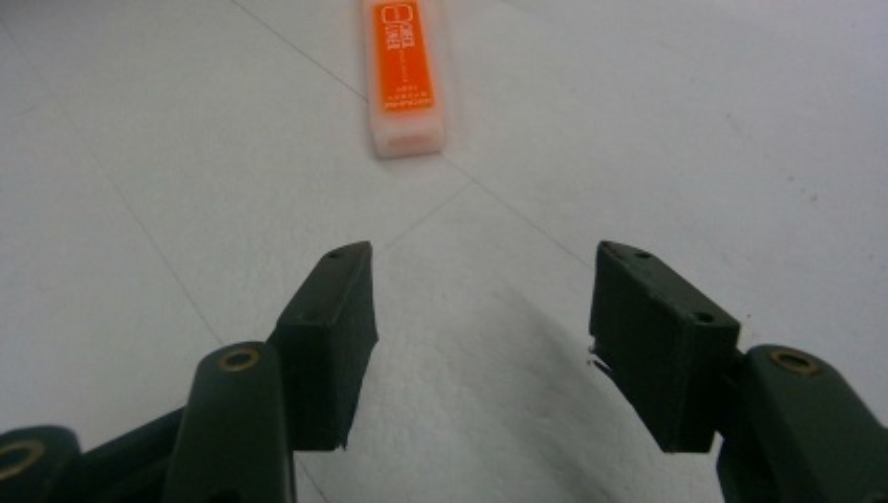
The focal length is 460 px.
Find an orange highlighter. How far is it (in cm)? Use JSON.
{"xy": [403, 91], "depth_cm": 15.9}
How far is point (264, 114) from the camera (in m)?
0.18
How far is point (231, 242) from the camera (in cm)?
14.8
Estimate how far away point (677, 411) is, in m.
0.07
